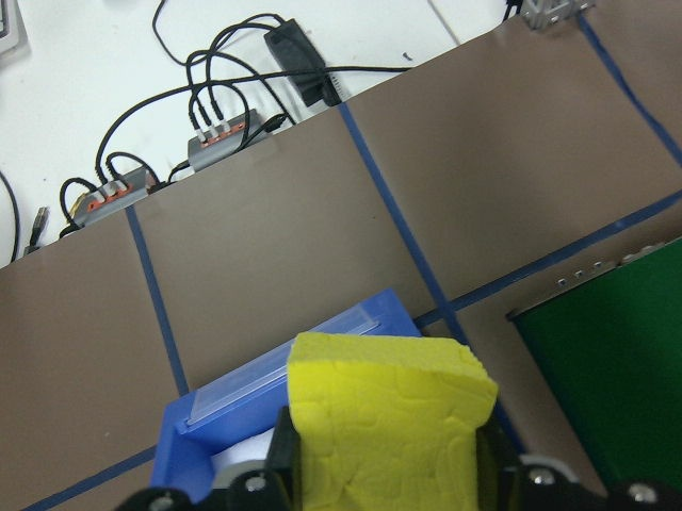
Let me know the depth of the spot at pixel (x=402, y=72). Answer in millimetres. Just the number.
503

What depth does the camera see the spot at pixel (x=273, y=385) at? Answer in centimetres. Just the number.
36.0

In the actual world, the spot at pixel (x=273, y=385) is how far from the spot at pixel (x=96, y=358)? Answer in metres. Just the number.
0.208

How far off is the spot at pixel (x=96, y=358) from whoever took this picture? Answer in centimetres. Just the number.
46.3

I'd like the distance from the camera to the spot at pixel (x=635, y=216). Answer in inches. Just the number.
16.6

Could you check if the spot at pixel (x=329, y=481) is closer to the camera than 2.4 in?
No

